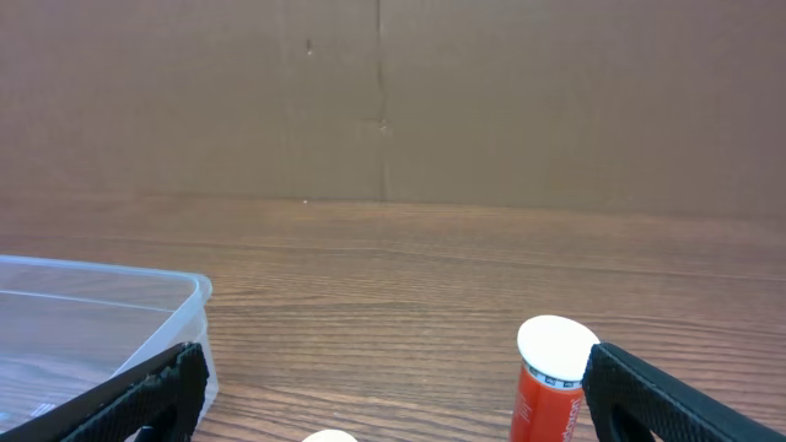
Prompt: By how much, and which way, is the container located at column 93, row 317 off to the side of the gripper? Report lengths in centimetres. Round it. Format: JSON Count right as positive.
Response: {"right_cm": -24}

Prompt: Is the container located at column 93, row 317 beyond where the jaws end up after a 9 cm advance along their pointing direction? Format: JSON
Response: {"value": true}

